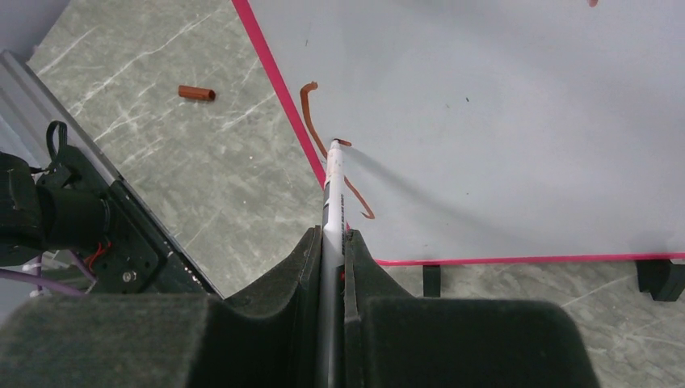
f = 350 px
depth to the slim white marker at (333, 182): 160 mm
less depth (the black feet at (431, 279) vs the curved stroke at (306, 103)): the curved stroke
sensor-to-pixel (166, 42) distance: 398 mm
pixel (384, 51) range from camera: 137 mm
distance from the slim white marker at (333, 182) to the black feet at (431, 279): 149 mm
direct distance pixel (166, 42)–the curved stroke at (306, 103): 326 mm
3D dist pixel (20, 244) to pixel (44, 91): 264 mm
